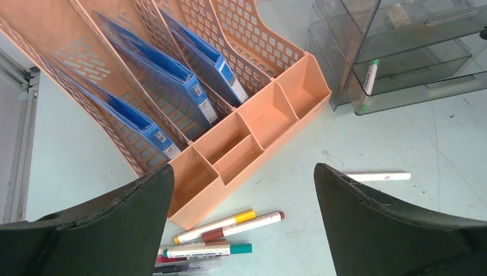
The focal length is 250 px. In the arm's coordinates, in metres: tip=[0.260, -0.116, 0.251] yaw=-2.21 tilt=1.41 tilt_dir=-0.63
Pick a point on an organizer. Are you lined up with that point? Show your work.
Organizer: pixel (56, 33)
Where the gripper would land if lowered straight down: (256, 234)
Error right in the picture ≈ -0.278 m
Error up in the picture ≈ 0.256 m
Picture right, in the arm's axes = (cos(yaw), sin(yaw)) = (cos(-2.21), sin(-2.21)) = (-0.597, -0.803)
Picture up, in the arm's axes = (-sin(yaw), cos(yaw)) = (0.803, -0.597)
Move = error right × picture right + error up × picture up = -0.278 × (-0.597, -0.803) + 0.256 × (0.803, -0.597) = (0.372, 0.070) m
New position = tip + move = (0.260, -0.116) + (0.372, 0.070) = (0.632, -0.046) m
Length of the move = √(0.372² + 0.070²) = 0.379 m
Lined up (within 0.02 m)? 0.379 ≥ 0.02, so no
